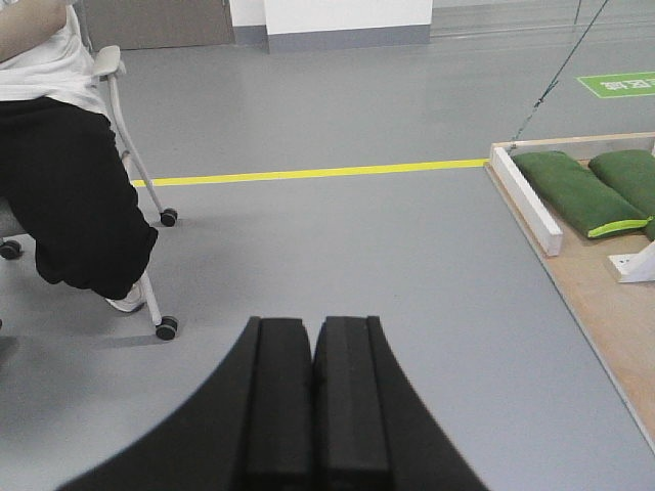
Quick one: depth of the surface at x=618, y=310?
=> 1.26 m
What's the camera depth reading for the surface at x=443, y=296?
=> 1.37 m
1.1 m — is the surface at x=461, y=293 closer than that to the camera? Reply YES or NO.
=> NO
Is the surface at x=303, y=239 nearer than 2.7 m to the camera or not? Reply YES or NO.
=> YES
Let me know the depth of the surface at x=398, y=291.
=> 1.39 m
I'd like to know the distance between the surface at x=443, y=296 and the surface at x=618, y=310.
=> 0.42 m
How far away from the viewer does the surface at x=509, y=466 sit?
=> 0.99 m
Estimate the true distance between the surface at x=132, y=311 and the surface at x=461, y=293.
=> 0.90 m
